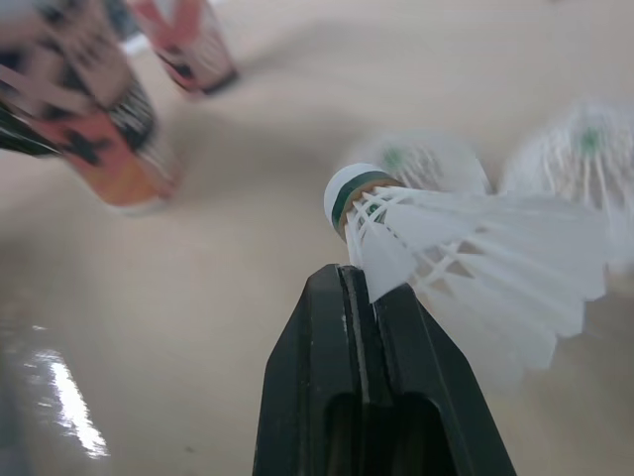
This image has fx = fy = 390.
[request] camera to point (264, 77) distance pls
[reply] about 32.8 cm
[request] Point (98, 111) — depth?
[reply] about 20.7 cm
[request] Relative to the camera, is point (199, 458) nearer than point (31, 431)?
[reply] yes
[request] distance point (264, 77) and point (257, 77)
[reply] about 0.8 cm
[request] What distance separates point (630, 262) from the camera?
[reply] about 11.6 cm
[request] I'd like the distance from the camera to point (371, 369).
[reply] about 6.0 cm
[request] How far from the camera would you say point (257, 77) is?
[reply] about 33.2 cm
